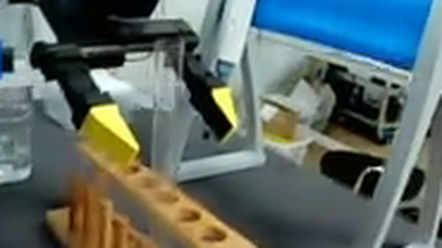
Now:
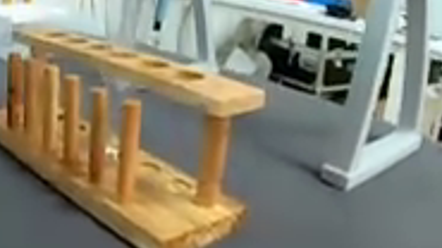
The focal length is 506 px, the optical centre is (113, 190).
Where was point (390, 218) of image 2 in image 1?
out of view
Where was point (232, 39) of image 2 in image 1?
[297, 71]
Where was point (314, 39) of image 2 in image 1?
[377, 80]
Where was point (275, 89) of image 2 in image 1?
[316, 179]
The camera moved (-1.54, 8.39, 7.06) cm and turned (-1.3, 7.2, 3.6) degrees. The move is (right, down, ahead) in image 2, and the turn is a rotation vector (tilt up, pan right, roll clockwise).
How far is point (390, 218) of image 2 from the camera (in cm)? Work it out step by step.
In image 1: out of view, so can't triangulate
Depth: about 30.9 cm
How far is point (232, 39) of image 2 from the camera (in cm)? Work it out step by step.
In image 1: (297, 71)
Lens distortion: too large to triangulate
Depth: about 343.2 cm
